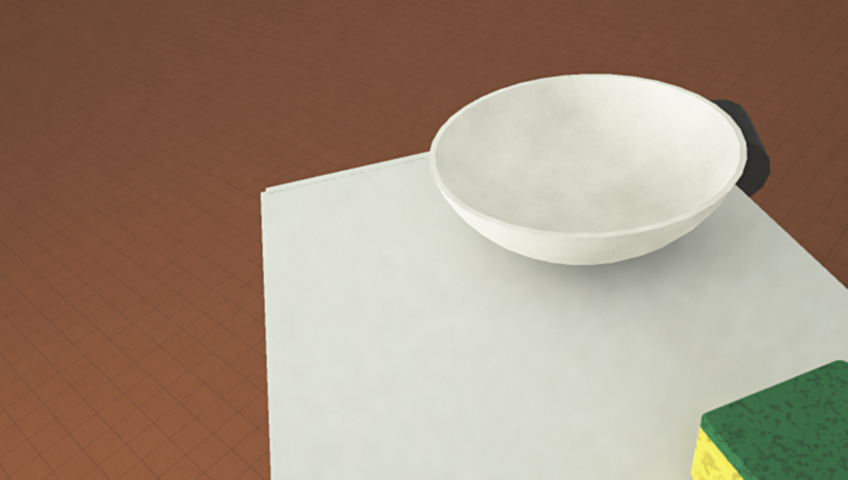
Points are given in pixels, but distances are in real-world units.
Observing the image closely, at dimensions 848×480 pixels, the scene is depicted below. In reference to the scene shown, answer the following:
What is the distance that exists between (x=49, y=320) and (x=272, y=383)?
1233 mm

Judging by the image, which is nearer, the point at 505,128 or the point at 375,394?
the point at 375,394

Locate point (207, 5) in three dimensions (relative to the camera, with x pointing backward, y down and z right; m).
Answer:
(-2.771, -0.941, -0.868)

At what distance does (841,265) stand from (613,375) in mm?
1095

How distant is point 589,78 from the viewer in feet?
1.33

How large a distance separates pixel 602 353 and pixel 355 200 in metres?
0.18

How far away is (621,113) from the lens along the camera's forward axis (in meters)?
0.40

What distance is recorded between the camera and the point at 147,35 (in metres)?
2.58

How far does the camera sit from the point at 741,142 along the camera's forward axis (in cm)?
33.1

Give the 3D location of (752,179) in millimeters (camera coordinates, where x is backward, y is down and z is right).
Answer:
(-765, -67, 364)

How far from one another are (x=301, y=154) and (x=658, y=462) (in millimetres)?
1552

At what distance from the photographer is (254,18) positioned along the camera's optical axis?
2574 mm

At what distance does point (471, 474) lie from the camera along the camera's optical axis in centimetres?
26.4

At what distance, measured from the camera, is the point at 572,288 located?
1.103 ft

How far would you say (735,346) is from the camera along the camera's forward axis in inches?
11.62

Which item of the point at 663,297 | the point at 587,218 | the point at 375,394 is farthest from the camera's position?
the point at 587,218

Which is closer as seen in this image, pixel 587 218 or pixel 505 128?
pixel 587 218

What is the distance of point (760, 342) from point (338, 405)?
18.3cm

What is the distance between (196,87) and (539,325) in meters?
2.04

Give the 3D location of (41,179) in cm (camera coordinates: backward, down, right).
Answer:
(-180.7, -15.8, -100.0)

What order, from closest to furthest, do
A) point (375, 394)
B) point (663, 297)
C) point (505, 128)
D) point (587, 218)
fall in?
1. point (375, 394)
2. point (663, 297)
3. point (587, 218)
4. point (505, 128)

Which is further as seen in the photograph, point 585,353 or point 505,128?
point 505,128

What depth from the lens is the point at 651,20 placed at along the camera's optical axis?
208.6 centimetres
